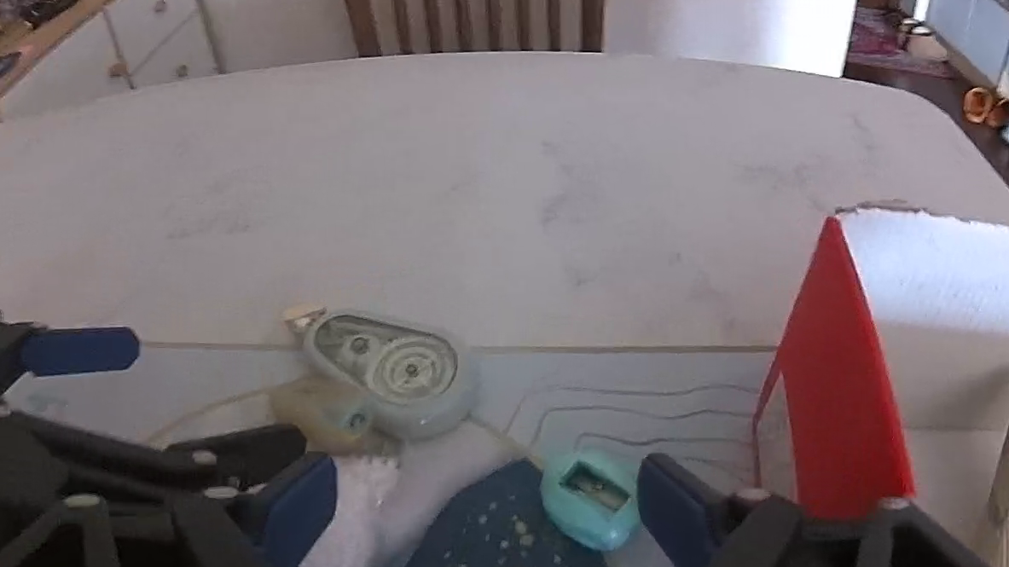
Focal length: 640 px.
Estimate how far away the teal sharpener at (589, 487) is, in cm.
22.8
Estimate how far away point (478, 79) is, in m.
0.445
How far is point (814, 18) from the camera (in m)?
1.021
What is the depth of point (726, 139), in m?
0.378
